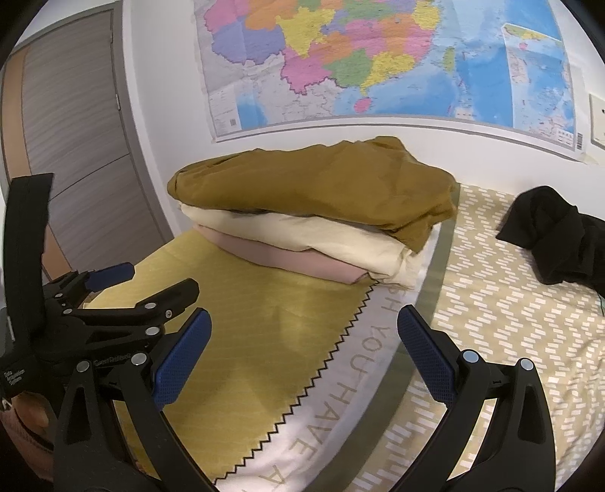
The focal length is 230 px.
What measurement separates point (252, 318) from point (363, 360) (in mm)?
125

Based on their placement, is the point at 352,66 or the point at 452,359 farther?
the point at 352,66

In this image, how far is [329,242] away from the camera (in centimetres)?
24.0

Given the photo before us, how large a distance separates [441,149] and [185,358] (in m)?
0.437

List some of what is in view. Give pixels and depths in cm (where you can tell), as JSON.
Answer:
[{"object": "mustard-brown folded garment", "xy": [313, 189], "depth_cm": 23.8}, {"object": "crumpled black garment", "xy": [559, 234]}]

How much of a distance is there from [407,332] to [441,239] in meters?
0.248

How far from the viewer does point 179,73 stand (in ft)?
1.933

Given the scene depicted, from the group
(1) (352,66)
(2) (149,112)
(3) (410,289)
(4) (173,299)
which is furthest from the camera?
(2) (149,112)

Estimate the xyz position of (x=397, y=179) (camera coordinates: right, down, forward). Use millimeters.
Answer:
(106, -74, 238)

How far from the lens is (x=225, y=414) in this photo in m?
0.148

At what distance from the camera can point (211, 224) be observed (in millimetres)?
360

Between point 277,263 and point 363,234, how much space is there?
11.7 centimetres

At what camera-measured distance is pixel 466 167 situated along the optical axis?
0.314 m

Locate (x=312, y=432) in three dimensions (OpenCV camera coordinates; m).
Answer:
(0.008, 0.137, 0.131)

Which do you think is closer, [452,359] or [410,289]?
[452,359]

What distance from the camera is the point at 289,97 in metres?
0.446

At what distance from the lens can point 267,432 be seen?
0.134 metres

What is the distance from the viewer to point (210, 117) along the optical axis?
626mm
